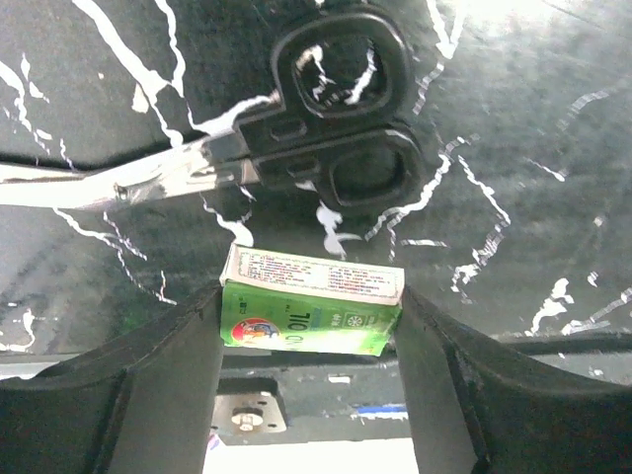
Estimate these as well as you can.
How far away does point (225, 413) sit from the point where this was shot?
approx. 28.0 cm

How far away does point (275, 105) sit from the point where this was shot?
approx. 11.2 cm

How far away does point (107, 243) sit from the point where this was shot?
approx. 15.4 cm

